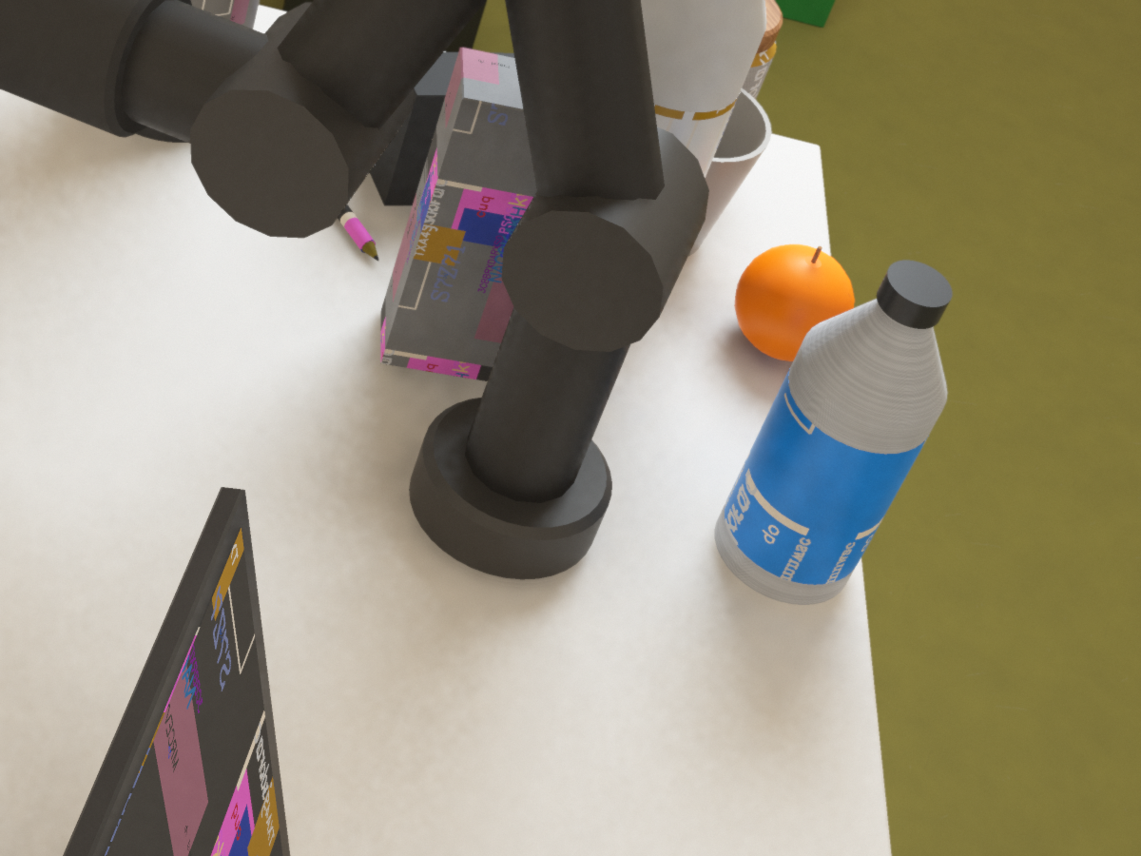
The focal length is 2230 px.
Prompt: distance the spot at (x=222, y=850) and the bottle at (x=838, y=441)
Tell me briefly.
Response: 36.9 centimeters

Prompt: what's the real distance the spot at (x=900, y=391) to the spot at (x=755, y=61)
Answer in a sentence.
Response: It comes to 31.3 centimeters.

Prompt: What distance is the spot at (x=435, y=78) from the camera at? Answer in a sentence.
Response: The camera is 114.9 centimeters from the spot at (x=435, y=78).

